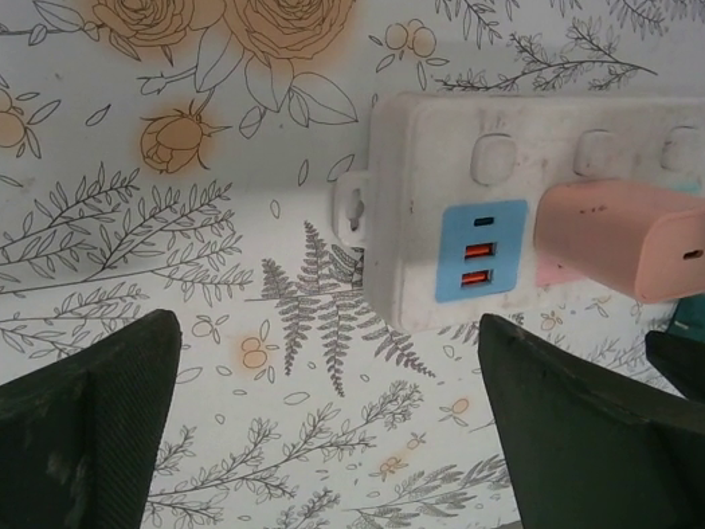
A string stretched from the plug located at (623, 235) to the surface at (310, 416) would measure 5.3in.
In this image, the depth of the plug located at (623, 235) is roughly 6.0in.
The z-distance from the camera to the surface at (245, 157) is 6.5in.
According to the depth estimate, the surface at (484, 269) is 7.2in from the camera.
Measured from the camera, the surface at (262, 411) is 8.1in away.
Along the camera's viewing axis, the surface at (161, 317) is 5.3in out.
